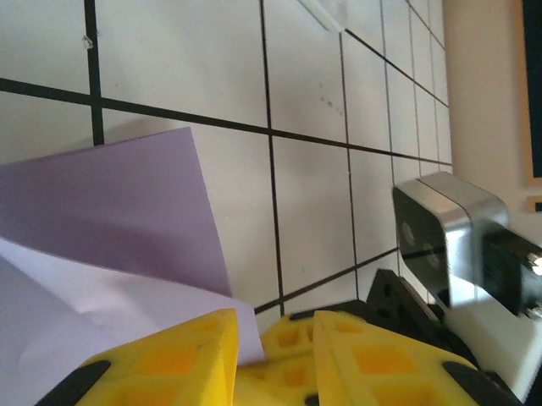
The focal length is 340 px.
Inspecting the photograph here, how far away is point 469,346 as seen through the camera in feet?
0.450

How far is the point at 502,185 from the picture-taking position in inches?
22.71

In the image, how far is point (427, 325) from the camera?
0.476 ft

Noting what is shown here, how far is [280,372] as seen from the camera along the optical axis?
0.433 feet

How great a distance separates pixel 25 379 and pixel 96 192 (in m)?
0.062

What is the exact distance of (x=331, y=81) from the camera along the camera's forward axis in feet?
0.852

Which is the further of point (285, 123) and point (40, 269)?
point (285, 123)

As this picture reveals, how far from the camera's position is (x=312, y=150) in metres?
0.234

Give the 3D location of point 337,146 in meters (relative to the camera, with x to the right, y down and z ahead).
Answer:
(0.053, -0.046, 0.262)

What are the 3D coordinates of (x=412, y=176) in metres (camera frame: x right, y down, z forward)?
(0.175, -0.035, 0.406)

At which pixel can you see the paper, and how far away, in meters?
(110, 211), 0.125 meters

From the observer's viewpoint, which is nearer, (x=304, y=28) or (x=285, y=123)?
(x=285, y=123)

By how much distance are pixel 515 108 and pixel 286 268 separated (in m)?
0.583

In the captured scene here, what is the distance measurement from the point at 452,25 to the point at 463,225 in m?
0.675

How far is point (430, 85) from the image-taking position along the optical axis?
494mm

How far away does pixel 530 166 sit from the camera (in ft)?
1.820

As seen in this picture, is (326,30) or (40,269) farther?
(326,30)

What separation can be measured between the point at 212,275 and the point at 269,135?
0.088 metres
